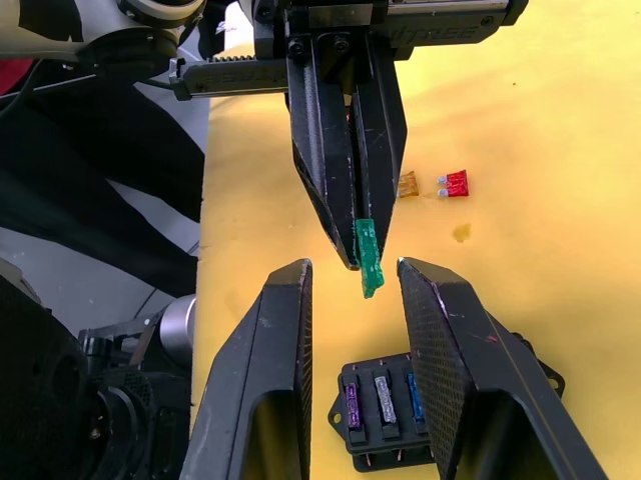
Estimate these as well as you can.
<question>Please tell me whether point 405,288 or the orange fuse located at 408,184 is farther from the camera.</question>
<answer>The orange fuse located at 408,184</answer>
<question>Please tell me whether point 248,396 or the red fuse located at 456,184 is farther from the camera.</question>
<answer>The red fuse located at 456,184</answer>
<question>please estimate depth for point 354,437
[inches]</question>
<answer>About 6.6 inches</answer>
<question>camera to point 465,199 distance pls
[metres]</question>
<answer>About 0.237 metres</answer>
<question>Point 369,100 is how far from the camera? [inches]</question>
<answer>About 4.8 inches</answer>
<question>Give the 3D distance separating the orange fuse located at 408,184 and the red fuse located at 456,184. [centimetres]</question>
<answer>About 3.0 centimetres</answer>
